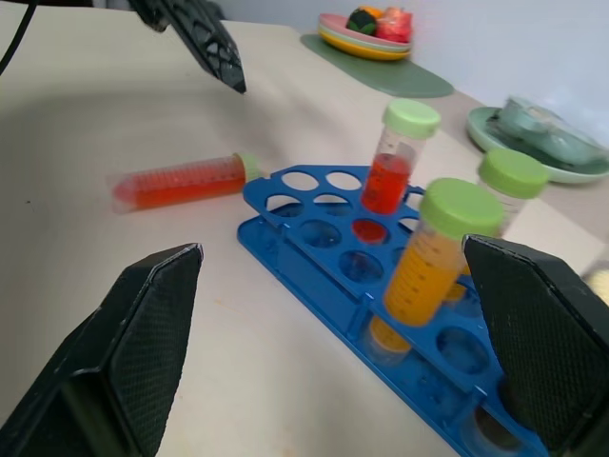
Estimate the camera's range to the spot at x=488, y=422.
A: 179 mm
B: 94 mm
A
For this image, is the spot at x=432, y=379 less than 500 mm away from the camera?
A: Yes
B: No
A
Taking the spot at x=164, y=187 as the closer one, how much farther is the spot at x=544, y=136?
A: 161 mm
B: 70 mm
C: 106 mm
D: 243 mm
A
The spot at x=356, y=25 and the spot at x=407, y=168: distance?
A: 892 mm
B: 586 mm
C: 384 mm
B
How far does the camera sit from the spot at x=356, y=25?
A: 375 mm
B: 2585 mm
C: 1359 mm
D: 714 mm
D
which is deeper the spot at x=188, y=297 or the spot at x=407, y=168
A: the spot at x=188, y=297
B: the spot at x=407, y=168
B
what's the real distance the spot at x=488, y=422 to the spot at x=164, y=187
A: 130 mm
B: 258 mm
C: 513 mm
B
